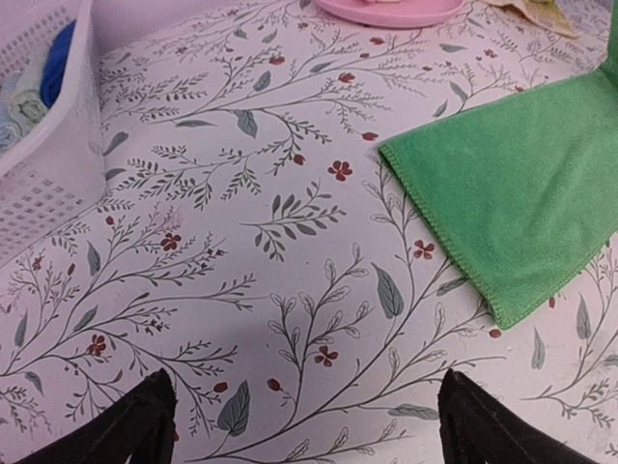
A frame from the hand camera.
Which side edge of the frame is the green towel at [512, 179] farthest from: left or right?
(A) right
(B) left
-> (B)
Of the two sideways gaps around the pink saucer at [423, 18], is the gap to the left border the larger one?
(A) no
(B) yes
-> (B)
